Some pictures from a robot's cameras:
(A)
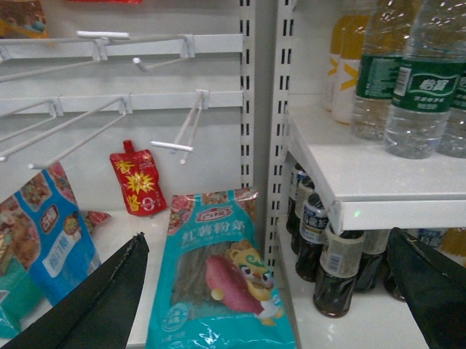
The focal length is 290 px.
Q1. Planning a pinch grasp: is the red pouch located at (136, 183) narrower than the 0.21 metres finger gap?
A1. Yes.

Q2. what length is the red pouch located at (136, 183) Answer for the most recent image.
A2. 0.176 metres.

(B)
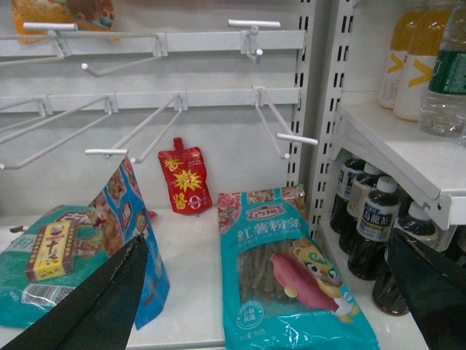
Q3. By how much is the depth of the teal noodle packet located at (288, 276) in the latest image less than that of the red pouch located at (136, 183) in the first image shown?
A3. 0.197 metres.

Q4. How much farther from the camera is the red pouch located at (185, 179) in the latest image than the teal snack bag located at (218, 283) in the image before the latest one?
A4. 0.202 metres.

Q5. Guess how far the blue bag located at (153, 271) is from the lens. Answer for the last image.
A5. 0.442 metres.

